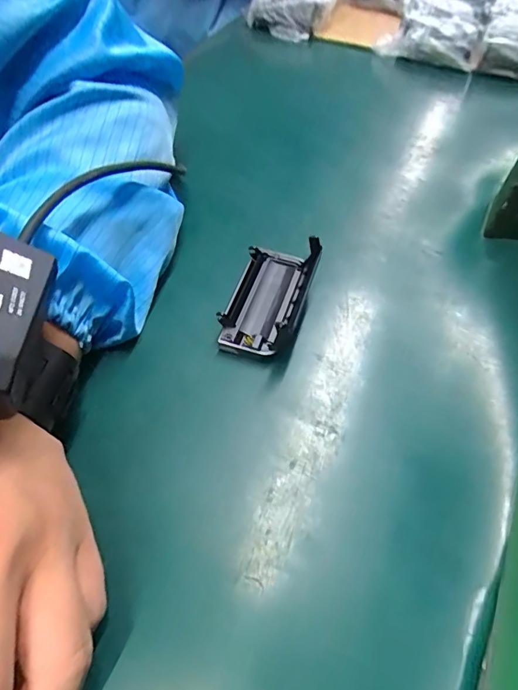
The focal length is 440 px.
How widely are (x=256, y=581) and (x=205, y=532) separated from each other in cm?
3.1

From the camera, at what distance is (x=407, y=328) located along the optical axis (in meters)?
0.265

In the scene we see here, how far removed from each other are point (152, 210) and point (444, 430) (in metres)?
0.202

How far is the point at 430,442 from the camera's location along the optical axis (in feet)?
0.728

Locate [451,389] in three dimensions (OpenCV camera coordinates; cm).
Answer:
(10.3, 2.4, 23.7)

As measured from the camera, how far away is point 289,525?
20.2 cm

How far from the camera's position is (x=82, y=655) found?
0.492 ft

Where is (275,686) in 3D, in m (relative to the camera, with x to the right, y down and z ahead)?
(0.006, 0.135, 0.175)

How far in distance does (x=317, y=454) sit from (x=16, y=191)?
0.204 metres

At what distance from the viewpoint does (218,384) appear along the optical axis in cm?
24.7

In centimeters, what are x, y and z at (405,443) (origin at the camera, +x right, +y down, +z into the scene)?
(7.3, 5.0, 22.3)

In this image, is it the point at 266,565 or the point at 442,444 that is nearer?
the point at 266,565

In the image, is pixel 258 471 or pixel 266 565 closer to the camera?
pixel 266 565

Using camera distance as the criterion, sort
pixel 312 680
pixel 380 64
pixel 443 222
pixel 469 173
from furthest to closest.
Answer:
pixel 380 64
pixel 469 173
pixel 443 222
pixel 312 680

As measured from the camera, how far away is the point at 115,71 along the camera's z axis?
10.20 inches

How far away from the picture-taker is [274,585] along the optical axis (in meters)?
0.190

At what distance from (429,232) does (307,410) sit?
159 mm

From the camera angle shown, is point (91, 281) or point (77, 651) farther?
point (91, 281)

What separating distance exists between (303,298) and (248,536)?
0.134 m

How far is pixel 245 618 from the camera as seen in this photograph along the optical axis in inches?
7.35

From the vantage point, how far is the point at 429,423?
0.228 m

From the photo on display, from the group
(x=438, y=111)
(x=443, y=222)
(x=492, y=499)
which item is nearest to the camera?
(x=492, y=499)

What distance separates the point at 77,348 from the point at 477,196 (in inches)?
11.13
